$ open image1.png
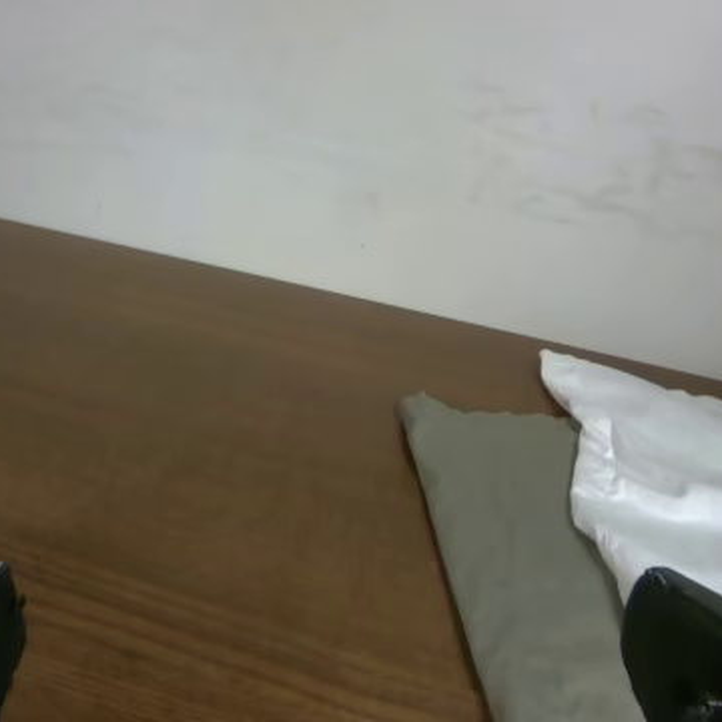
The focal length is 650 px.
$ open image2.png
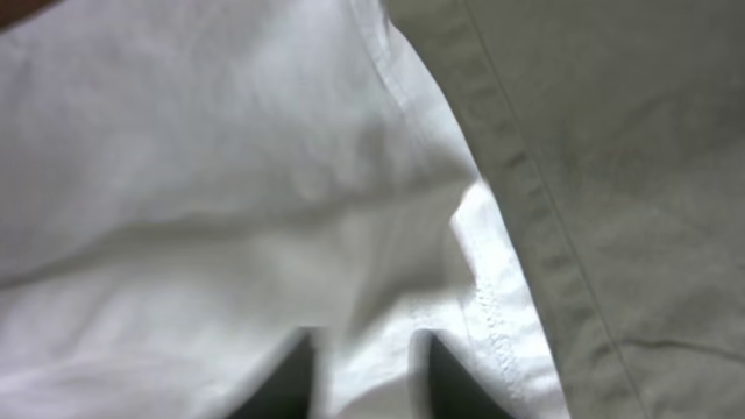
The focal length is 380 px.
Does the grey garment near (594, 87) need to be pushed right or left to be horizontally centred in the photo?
left

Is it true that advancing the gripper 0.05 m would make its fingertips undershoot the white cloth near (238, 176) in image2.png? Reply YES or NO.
YES.

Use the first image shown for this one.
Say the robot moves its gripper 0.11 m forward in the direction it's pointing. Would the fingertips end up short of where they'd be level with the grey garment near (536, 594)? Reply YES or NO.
YES.

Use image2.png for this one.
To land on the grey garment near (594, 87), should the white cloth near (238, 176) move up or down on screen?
up

